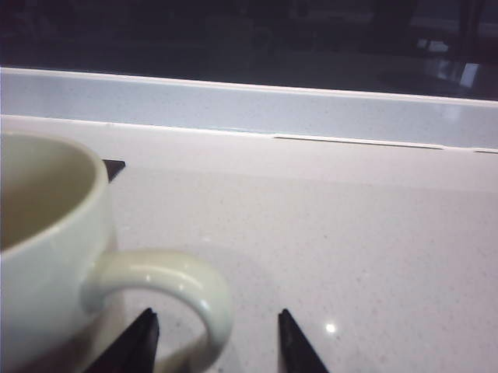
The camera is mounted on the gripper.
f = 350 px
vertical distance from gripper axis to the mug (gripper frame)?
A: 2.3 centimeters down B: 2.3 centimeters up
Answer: B
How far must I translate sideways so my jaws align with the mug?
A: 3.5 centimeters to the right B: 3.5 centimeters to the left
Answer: B
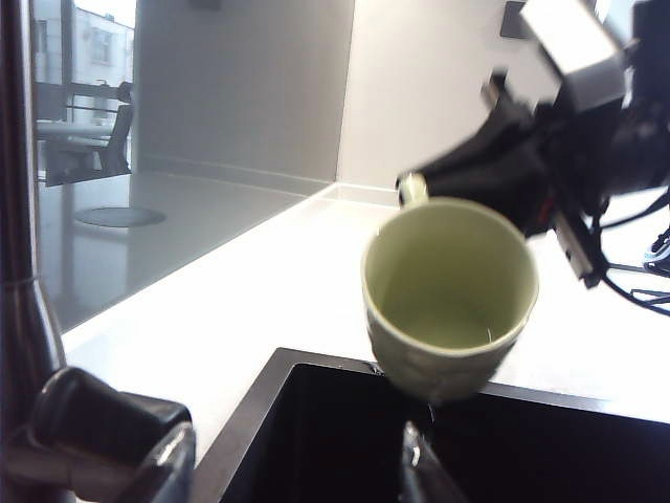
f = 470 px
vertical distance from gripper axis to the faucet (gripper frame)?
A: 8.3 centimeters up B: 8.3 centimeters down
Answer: B
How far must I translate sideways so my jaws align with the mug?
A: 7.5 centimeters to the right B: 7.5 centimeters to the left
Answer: A
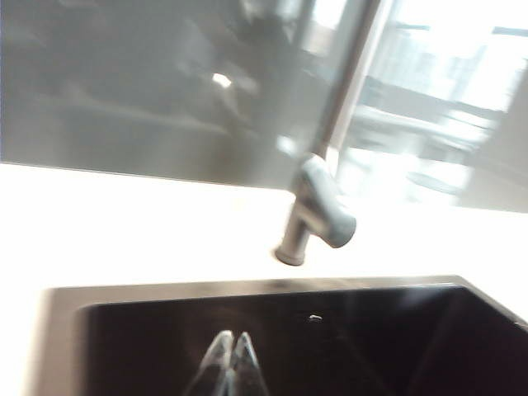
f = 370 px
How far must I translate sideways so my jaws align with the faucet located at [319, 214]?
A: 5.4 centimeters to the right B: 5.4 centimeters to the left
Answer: A
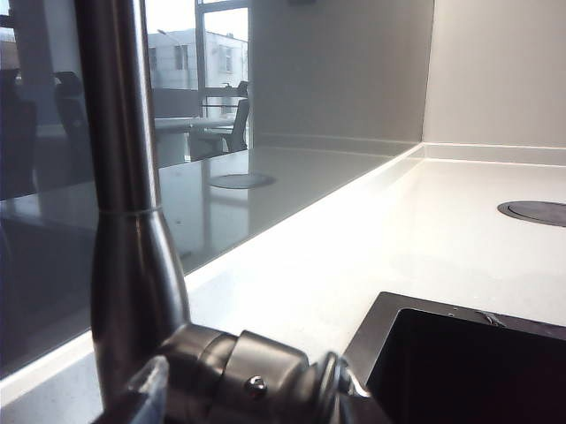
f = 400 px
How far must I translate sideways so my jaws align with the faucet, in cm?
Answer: 0.6 centimeters to the left
